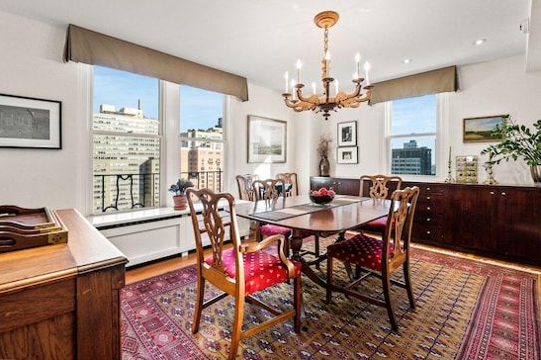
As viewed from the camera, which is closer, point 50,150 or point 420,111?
point 50,150

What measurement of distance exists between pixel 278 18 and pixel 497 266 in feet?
11.8

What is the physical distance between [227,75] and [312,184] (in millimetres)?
2426

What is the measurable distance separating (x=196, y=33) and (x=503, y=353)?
358 cm

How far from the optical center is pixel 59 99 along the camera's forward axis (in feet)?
8.75

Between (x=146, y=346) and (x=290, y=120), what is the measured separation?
14.5 ft

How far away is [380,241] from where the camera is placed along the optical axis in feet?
7.77

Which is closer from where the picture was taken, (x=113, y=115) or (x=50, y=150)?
(x=50, y=150)

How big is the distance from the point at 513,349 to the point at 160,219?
3181 mm

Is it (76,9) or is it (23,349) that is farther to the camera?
(76,9)

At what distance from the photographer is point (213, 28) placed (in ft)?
8.84

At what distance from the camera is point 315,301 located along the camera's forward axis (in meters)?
2.37

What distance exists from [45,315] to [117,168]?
2.85 metres

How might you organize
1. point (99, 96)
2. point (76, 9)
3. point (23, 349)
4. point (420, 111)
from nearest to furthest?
1. point (23, 349)
2. point (76, 9)
3. point (99, 96)
4. point (420, 111)

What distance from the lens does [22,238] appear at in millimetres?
961

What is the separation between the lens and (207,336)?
6.18 ft

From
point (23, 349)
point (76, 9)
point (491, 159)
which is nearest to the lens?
point (23, 349)

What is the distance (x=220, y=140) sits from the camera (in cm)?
423

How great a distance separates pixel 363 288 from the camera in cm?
258

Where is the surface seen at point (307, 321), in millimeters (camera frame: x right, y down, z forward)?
(263, 1038, 2053)

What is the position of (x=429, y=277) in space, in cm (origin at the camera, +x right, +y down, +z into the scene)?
(162, 99, 288)

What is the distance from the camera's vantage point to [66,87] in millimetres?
2704

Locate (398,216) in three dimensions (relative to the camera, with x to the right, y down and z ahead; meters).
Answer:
(0.93, 0.26, 2.05)
